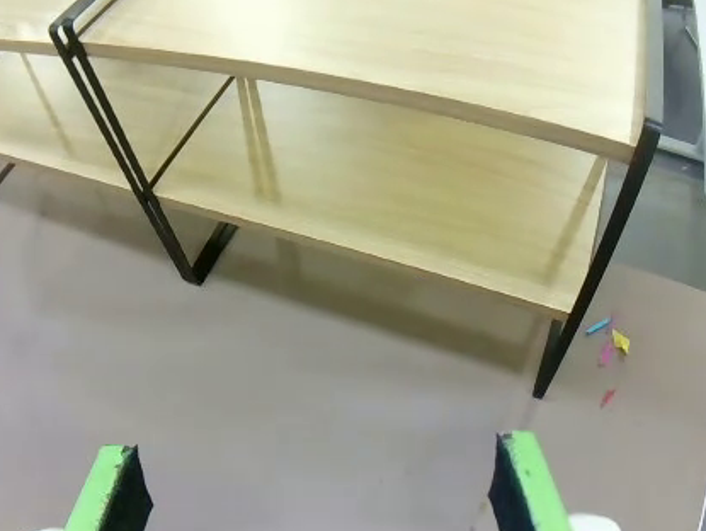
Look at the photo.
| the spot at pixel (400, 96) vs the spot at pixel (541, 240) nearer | the spot at pixel (400, 96) |
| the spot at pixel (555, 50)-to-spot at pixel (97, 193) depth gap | 43.1 centimeters |
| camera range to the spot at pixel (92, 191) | 78.5 centimeters |
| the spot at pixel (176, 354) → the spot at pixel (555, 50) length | 47.6 centimeters |
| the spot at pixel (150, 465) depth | 56.1 centimeters |
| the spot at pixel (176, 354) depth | 63.0 centimeters |
